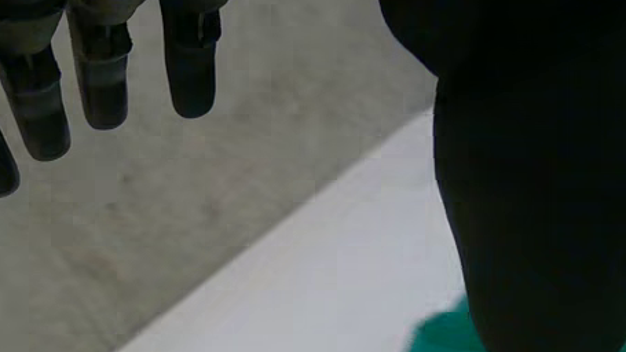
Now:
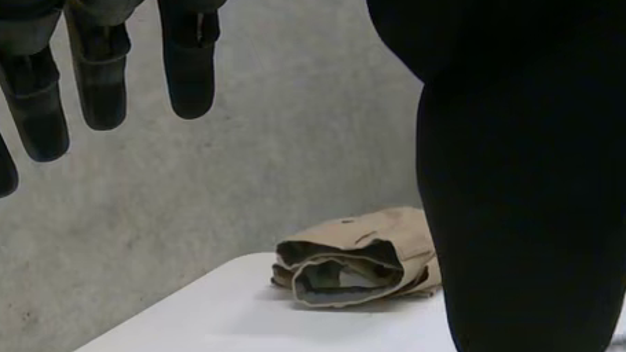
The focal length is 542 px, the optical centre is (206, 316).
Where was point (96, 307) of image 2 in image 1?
[273, 190]
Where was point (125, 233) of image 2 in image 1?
[290, 106]
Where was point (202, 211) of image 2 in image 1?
[372, 63]
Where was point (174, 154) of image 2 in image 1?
[329, 5]
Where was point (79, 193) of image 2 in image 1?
[234, 73]
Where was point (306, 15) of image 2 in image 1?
out of view
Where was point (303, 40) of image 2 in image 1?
out of view
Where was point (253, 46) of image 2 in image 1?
out of view
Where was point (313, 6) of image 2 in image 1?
out of view
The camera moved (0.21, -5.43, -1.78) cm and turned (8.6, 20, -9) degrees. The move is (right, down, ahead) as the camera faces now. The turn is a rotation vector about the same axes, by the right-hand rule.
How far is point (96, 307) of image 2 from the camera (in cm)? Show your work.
Match in image 1: (273, 190)
Lens distortion: small
With the camera's turn undone = (273, 190) rotated by (-8.6, -20, 9) degrees = (95, 270)
Parallax in y = 270 − 307 = -37 px
Pixels from centre = 270 − 316 = -46 px
Depth = (focal length × move down − pixels from centre × move ahead) / parallax = (542 × (-5.43) − (-46) × (-1.78)) / (-37) = (-2943.06 − 81.88) / (-37) = -3024.94 / (-37) = 81.8 cm
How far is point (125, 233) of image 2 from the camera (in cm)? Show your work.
Match in image 1: (290, 106)
Lens distortion: small
With the camera's turn undone = (290, 106) rotated by (-8.6, -20, 9) degrees = (124, 196)
Parallax in y = 196 − 233 = -37 px
Pixels from centre = 196 − 316 = -120 px
Depth = (focal length × move down − pixels from centre × move ahead) / parallax = (542 × (-5.43) − (-120) × (-1.78)) / (-37) = (-2943.06 − 213.6) / (-37) = -3156.66 / (-37) = 85.3 cm
